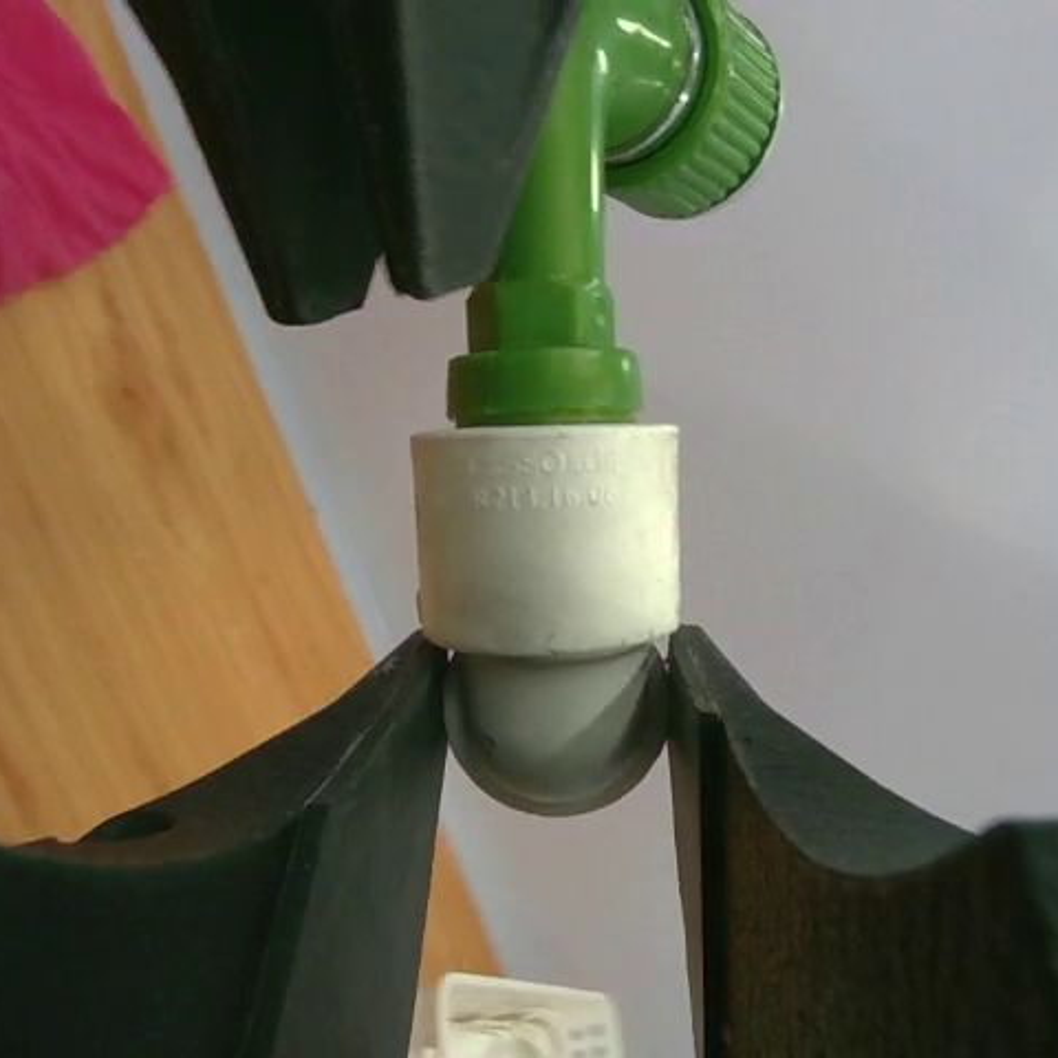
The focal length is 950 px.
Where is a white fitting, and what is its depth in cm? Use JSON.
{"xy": [547, 505], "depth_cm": 11.8}
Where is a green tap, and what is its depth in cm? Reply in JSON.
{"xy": [660, 126], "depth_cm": 14.9}
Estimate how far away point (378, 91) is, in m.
0.09
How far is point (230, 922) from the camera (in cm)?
5.7
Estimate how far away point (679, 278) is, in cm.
67.1
